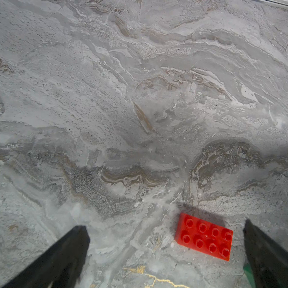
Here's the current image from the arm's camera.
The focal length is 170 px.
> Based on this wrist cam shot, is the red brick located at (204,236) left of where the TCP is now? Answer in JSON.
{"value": false}
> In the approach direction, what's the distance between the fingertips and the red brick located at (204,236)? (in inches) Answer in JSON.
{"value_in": 2.6}
